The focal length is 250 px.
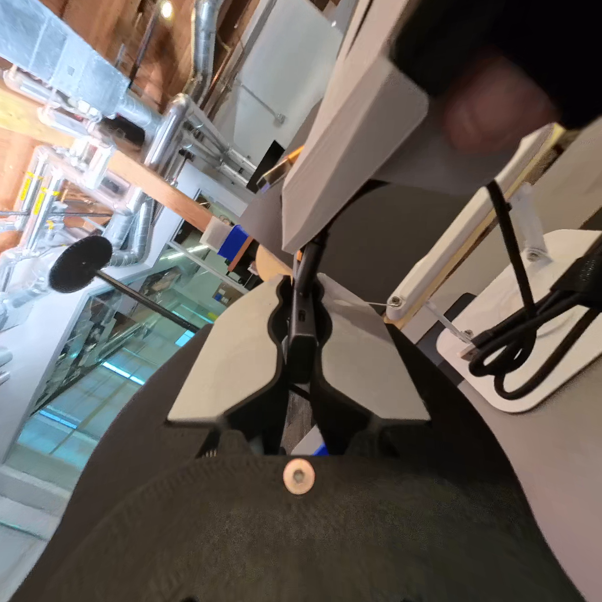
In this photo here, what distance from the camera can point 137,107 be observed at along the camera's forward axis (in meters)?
2.176

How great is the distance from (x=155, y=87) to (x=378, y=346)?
4358 mm

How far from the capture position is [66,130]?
1679 mm

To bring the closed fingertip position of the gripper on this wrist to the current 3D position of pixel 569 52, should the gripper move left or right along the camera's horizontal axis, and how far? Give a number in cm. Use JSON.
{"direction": "right", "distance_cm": 5.1}

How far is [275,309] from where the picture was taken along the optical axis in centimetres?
10.1

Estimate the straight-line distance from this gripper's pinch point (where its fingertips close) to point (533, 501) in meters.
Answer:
0.280

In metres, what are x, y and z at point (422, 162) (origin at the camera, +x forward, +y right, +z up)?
(0.070, 0.034, 0.038)

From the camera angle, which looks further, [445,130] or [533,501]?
[533,501]

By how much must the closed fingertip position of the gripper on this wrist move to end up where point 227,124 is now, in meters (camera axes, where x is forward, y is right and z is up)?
(3.759, -1.141, 2.709)

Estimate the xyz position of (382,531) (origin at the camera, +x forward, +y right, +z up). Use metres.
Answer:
(0.042, 0.014, -0.039)

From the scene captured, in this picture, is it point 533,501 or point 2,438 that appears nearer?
point 533,501

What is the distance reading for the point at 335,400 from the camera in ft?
0.221

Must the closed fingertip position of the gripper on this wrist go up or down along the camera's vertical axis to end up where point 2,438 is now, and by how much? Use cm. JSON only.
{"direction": "down", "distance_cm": 179.0}

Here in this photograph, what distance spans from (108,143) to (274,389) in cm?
281.0

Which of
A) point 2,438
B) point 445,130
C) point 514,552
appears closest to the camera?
point 514,552

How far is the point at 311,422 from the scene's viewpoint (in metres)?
2.035

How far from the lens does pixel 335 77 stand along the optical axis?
0.241ft

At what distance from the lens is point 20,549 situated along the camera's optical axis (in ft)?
10.295

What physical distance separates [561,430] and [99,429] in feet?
20.433

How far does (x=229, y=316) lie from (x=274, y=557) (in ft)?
0.231

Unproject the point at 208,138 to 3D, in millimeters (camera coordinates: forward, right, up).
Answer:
(3213, -1179, 2068)

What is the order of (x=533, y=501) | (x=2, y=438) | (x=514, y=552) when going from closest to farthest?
(x=514, y=552)
(x=533, y=501)
(x=2, y=438)

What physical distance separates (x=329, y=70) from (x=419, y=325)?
4724mm

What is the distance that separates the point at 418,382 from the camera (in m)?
0.072

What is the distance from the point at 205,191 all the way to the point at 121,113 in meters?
1.511

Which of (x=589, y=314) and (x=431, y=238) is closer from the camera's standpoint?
(x=589, y=314)

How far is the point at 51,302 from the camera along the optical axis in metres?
2.721
